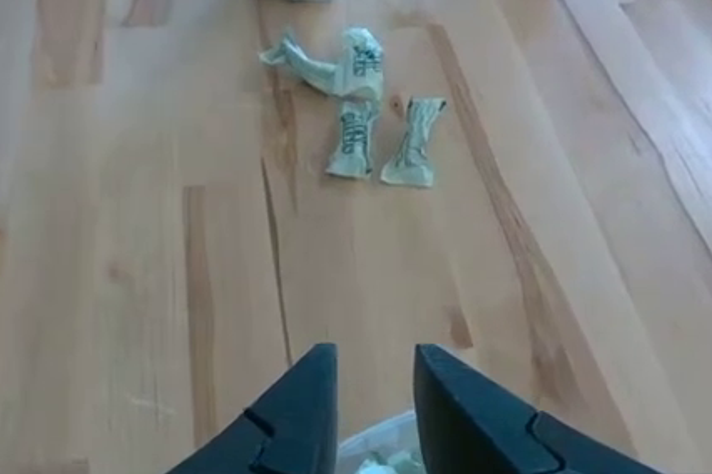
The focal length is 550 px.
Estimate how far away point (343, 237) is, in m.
0.28
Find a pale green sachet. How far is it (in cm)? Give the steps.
Position in the image: (408, 169)
Edge pixels: (406, 184), (419, 99)
Apparent span = sqrt((419 - 406)**2 + (184 - 99)**2) = 86 px
Physical span ~ 5.0 cm
Distance = focal length * physical span / apparent span = 550 * 5.0 / 86 = 32.0 cm
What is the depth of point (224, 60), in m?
0.33
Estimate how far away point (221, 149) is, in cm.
30.3
